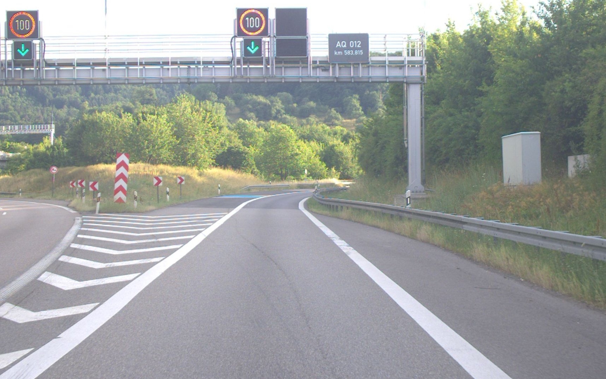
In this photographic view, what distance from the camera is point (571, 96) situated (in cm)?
4098

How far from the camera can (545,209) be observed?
3341cm

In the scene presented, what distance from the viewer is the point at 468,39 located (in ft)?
234

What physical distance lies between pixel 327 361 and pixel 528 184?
87.8 feet

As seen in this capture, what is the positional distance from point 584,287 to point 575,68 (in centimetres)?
2909

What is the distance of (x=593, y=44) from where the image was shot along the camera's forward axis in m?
43.9

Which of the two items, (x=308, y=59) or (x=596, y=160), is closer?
(x=596, y=160)

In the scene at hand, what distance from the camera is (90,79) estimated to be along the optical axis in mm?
52214

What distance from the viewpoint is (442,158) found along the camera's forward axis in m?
62.0

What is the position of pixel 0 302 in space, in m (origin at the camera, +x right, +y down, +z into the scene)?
(-3.84, 1.42, 15.34)

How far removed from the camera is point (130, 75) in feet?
172

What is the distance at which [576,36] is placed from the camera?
43460 millimetres

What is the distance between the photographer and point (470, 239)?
91.4 feet

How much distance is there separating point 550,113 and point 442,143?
670 inches

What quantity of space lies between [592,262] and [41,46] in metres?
38.2

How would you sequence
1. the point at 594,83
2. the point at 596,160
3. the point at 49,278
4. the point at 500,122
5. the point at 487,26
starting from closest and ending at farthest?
the point at 49,278, the point at 596,160, the point at 594,83, the point at 500,122, the point at 487,26

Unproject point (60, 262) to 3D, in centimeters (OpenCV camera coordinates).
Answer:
(-465, 138, 2313)

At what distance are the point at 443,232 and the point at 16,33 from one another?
26519mm

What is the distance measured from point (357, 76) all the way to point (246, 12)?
217 inches

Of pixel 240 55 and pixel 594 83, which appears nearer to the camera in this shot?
pixel 594 83

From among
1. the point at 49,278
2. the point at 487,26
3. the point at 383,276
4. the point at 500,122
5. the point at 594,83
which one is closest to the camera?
the point at 49,278

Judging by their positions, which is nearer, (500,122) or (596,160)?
(596,160)

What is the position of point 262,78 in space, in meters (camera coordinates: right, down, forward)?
(-1.76, -4.75, 52.37)
